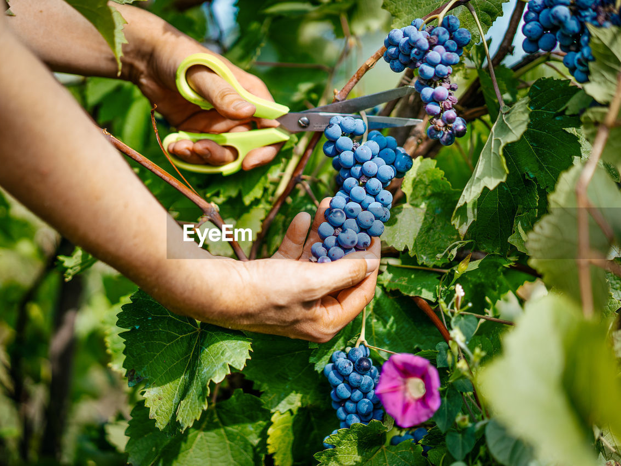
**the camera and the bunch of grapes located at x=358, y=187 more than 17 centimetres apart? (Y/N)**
Y.

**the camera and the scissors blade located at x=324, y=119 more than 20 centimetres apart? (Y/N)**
Y.

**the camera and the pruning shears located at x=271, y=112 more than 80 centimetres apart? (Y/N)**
N.

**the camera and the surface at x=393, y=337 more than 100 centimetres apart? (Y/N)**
N.

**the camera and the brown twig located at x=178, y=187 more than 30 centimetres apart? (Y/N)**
Y.

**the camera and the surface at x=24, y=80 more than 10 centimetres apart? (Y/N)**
Y.

